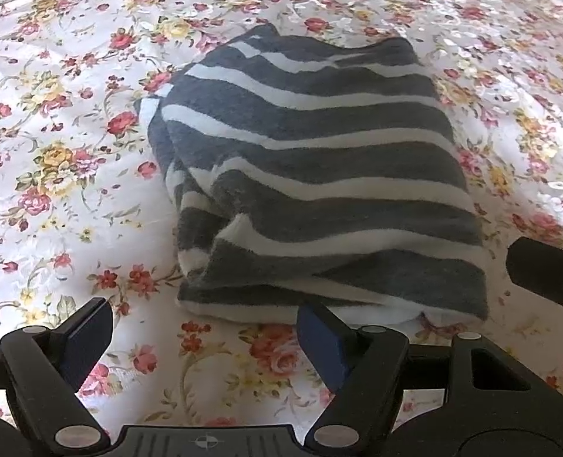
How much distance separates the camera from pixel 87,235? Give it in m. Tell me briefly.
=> The depth of pixel 87,235 is 0.229 m.
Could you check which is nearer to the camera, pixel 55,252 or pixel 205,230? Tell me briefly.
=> Of pixel 55,252 and pixel 205,230, nearest the camera position is pixel 205,230.
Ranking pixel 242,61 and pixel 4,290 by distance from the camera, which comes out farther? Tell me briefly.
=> Ranking pixel 242,61 and pixel 4,290 by depth, the farther comes out as pixel 242,61.
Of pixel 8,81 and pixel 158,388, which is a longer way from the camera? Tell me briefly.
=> Seen from the camera, of pixel 8,81 and pixel 158,388 the further one is pixel 8,81.
